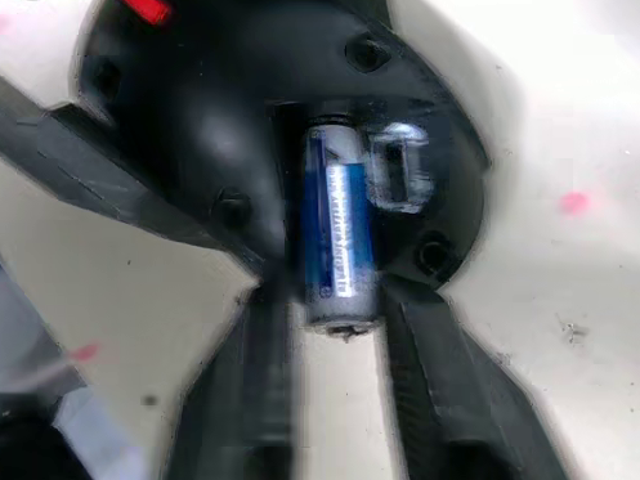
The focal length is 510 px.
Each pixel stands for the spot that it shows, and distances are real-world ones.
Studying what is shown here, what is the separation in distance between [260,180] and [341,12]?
3.9cm

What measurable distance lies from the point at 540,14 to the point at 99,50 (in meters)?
0.101

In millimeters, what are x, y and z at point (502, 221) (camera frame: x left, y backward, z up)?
(-40, -115, 4)

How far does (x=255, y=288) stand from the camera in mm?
91

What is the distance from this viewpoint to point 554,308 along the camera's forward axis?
0.112m

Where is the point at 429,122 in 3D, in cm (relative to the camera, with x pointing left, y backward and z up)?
(-2.3, -10.8, 2.4)

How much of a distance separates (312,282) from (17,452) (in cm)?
25.4

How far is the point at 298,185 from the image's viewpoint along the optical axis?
0.349ft

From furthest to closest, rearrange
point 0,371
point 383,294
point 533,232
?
1. point 0,371
2. point 533,232
3. point 383,294

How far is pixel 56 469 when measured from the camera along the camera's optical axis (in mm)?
264

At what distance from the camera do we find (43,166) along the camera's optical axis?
9.5 centimetres

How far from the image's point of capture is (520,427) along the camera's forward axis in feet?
0.211

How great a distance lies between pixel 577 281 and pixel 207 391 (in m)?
0.084

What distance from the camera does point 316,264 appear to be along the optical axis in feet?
0.326

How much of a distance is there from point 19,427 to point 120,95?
0.252 m

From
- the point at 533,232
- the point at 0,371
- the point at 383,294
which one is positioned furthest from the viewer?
the point at 0,371

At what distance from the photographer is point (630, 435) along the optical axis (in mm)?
107

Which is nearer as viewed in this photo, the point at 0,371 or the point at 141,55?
the point at 141,55

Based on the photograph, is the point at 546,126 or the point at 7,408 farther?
the point at 7,408

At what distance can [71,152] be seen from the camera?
95 millimetres

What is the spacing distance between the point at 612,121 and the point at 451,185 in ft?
0.124

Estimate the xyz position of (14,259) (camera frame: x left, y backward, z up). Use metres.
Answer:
(0.091, -0.144, -0.006)
